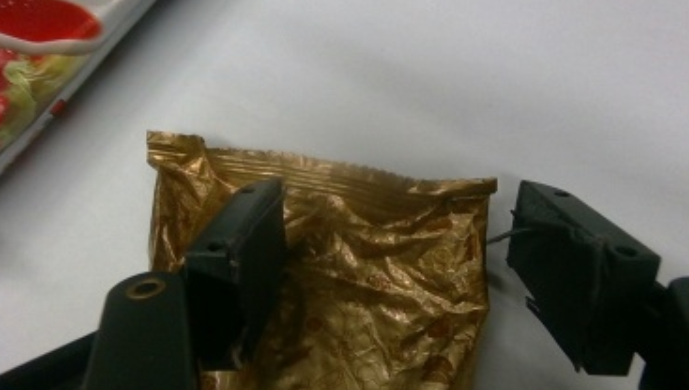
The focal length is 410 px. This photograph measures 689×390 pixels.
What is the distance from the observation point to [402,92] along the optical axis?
4.97 inches

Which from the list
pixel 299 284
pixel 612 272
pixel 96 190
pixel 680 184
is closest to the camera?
pixel 612 272

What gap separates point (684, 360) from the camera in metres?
0.052

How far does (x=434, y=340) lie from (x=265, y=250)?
0.116 ft

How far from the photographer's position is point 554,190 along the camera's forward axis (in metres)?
0.085

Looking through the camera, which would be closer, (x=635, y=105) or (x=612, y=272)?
(x=612, y=272)

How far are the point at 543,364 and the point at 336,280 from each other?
56 mm

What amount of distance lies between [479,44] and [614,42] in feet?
0.135

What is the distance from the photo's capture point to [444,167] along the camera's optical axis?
11.6 centimetres

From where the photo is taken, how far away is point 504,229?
107mm

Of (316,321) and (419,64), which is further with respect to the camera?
(419,64)

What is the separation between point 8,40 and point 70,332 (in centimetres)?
8.2

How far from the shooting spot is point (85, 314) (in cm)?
11.5

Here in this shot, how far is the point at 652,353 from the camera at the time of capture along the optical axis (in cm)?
6.2

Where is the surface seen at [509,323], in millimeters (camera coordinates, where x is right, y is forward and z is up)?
(41, 100, -32)

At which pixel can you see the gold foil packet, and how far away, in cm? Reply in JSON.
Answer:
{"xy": [336, 276], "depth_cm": 8.2}

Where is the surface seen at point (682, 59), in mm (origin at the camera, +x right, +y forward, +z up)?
(102, 118, 41)

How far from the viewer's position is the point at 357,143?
0.401ft
